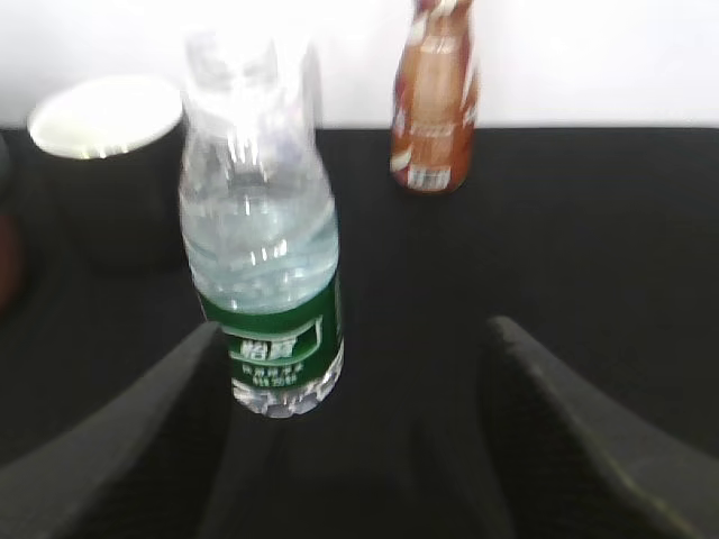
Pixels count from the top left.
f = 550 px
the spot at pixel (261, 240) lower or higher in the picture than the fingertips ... higher
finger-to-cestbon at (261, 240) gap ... 6.0 cm
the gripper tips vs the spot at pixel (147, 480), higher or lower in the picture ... higher
